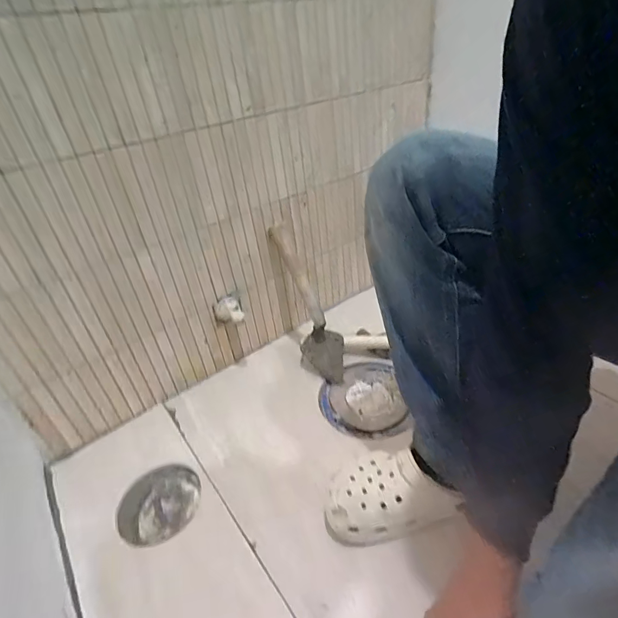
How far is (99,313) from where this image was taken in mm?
625

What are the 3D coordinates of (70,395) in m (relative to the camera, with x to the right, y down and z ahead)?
(-0.408, 0.148, 0.652)

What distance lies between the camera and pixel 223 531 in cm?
54.0

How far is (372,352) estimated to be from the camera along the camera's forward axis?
2.670 feet

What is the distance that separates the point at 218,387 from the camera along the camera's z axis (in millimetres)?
769

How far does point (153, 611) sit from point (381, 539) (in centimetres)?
29.3

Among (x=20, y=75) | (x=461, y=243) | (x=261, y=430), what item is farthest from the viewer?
(x=261, y=430)

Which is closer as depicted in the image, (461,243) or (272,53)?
(461,243)

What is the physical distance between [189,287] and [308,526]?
44.5 cm

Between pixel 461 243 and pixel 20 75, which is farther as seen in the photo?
pixel 20 75

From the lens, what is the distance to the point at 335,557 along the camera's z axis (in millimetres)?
506

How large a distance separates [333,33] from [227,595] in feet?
2.918

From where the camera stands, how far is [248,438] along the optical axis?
0.672 m

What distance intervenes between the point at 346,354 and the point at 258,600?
1.489 feet

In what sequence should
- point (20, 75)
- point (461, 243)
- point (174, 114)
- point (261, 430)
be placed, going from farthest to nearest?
point (261, 430) > point (174, 114) > point (20, 75) > point (461, 243)

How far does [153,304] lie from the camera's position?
67.8 centimetres

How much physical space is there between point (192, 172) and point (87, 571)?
1.958 feet

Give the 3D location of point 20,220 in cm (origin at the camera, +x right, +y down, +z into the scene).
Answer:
(-38.6, -11.9, 50.9)

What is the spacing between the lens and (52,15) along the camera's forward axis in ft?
1.530

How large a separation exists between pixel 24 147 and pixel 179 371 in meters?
0.444

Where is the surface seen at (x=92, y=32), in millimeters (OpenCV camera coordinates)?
(-267, -342, 470)

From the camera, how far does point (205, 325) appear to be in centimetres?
75.5

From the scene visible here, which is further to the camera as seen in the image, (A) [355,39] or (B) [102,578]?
(A) [355,39]
